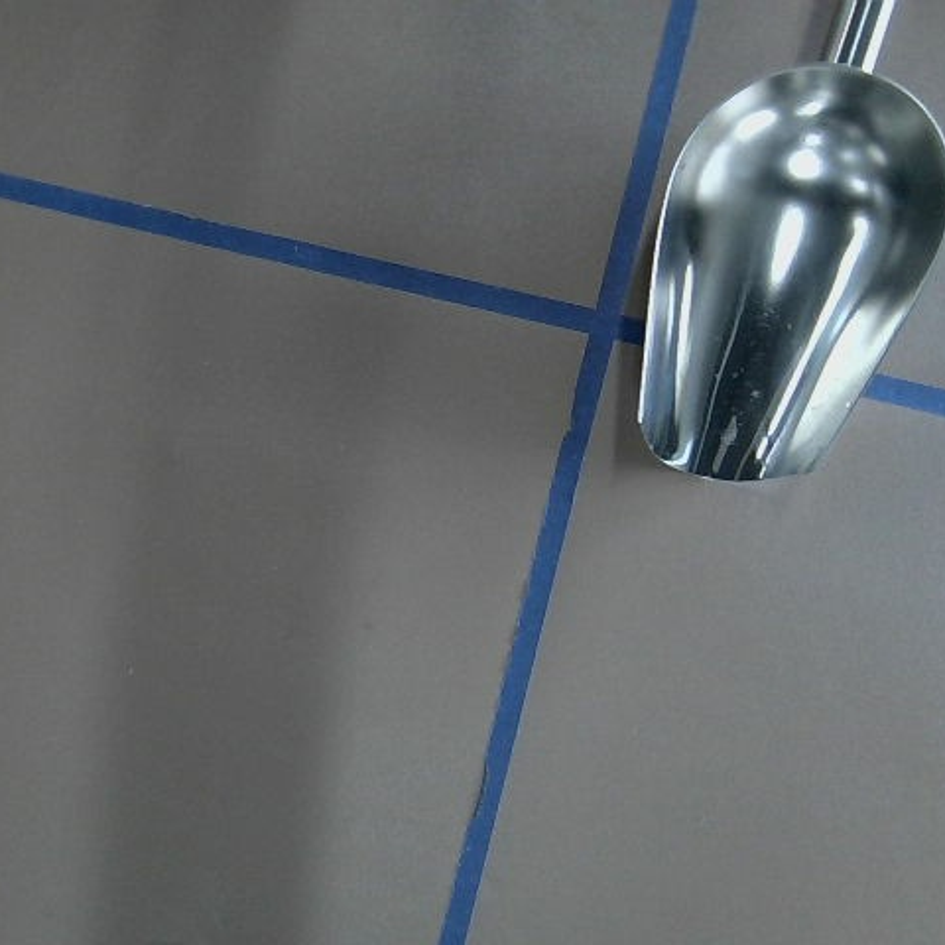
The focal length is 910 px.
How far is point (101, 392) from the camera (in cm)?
36.6
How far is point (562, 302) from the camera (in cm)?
35.9
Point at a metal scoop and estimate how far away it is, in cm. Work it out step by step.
Location: (810, 191)
Edges: (680, 468), (871, 74)
Size in pixels = sqrt((871 - 680)^2 + (468 - 74)^2) = 438 px
Real size ≈ 14.8 cm
Depth = focal length * real size / size in pixels = 910 * 14.8 / 438 = 30.7 cm
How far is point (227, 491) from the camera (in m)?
0.36
